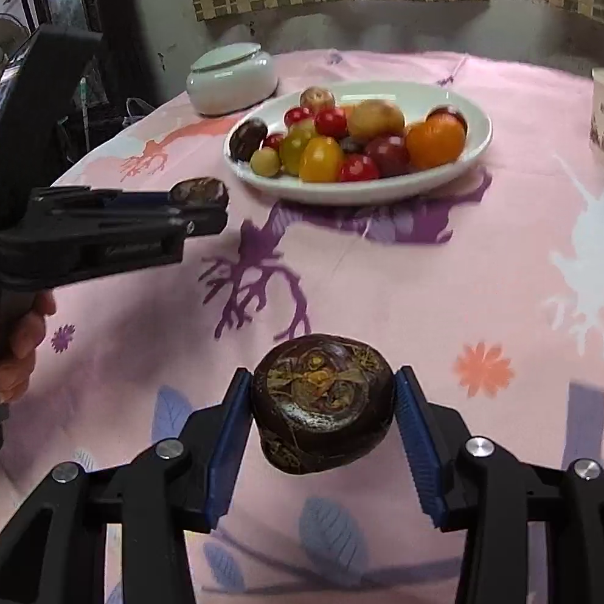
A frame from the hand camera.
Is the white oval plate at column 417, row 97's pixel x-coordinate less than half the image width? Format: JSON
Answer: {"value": "no"}
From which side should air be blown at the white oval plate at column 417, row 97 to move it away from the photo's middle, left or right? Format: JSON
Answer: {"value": "left"}
